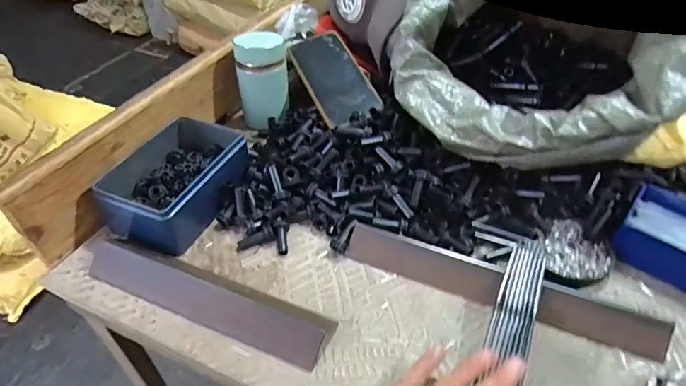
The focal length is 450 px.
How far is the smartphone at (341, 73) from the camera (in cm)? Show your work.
Opposite edges: (320, 34), (368, 116)
Actual span across the line of sight ~ 12.6 cm
Span in pixels = sqrt((368 - 320)**2 + (116 - 34)**2) = 95 px
Depth = focal length * actual span / span in pixels = 450 * 12.6 / 95 = 59.7 cm
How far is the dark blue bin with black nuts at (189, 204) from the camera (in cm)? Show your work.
Opposite edges: (229, 128), (120, 237)
Actual span across the line of sight ~ 16.9 cm
Span in pixels = sqrt((229 - 120)**2 + (237 - 128)**2) = 154 px
Depth = focal length * actual span / span in pixels = 450 * 16.9 / 154 = 49.4 cm
